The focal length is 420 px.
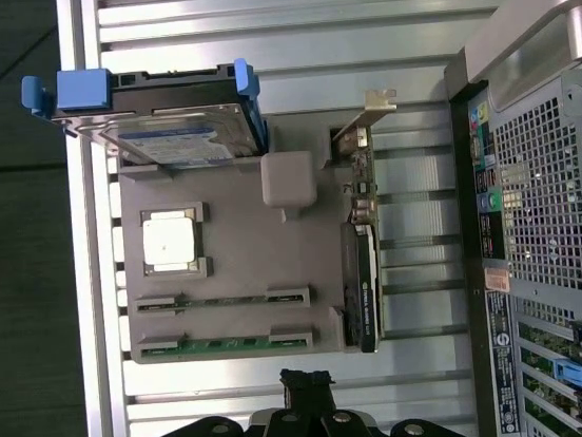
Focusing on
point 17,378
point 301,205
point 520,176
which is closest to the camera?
point 301,205

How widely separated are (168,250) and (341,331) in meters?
0.157

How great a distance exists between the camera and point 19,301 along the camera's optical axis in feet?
4.018

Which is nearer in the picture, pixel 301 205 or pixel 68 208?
pixel 301 205

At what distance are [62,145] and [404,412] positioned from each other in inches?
49.57

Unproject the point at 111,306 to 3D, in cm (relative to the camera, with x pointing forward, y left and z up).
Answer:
(36.6, 16.1, -7.9)

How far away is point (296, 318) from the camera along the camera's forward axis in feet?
1.162

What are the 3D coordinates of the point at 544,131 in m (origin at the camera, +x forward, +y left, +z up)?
(0.256, -0.155, 0.053)

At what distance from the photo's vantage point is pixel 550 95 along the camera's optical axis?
0.244 m

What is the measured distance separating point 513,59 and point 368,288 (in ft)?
0.613

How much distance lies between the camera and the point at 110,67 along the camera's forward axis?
1.248 ft

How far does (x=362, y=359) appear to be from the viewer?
0.360 metres

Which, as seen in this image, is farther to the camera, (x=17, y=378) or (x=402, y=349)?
(x=17, y=378)

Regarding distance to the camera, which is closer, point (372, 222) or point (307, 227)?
point (372, 222)

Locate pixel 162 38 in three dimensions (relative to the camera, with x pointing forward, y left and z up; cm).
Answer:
(38.1, 11.7, 16.4)

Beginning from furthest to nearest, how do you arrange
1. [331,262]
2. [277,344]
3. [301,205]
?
[331,262]
[277,344]
[301,205]

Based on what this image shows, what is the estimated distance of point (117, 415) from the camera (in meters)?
0.361

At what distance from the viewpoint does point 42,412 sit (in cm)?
119.8

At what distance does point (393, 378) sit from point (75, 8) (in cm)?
44.0

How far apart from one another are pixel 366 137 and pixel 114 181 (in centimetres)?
23.3

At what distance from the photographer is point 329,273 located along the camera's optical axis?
35.5 centimetres

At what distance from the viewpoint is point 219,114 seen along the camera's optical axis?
226 mm

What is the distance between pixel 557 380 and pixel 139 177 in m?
0.348
